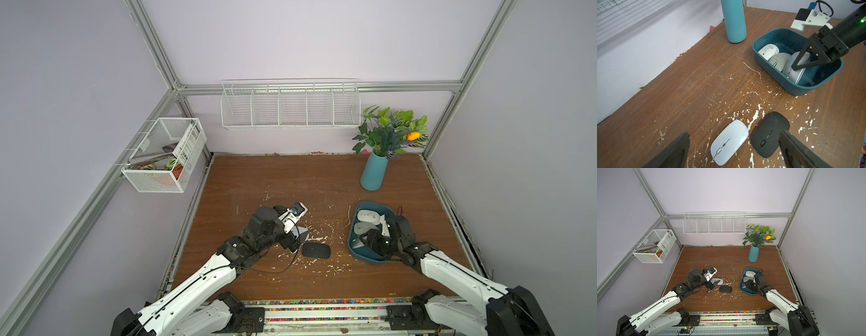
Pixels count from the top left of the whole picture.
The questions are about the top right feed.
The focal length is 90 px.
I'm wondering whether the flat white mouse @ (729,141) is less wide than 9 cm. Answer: yes
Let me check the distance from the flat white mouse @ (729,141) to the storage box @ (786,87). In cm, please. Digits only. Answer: 22
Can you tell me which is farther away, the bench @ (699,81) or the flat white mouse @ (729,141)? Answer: bench
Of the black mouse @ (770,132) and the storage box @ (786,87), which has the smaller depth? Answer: black mouse
